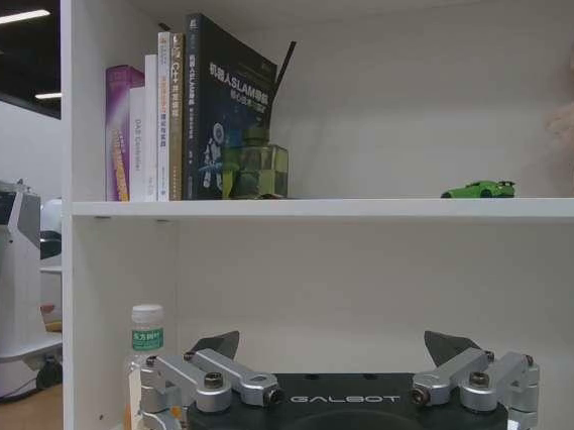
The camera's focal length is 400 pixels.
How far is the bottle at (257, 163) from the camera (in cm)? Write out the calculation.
Physical size ≈ 9.8 cm
Endpoints: (222, 163), (288, 163)
Size in pixels = 288 - 222 = 66 px
Distance from the camera = focal length × physical size / size in pixels = 400 × 9.8 / 66 = 59.4 cm
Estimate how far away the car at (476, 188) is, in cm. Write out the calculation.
Physical size ≈ 6.9 cm
Endpoints: (449, 189), (513, 188)
Size in pixels = √((513 - 449)² + (189 - 188)²) = 64 px
Distance from the camera = focal length × physical size / size in pixels = 400 × 6.9 / 64 = 43.1 cm
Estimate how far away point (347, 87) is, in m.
0.660
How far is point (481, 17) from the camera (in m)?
0.596
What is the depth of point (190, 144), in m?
0.537
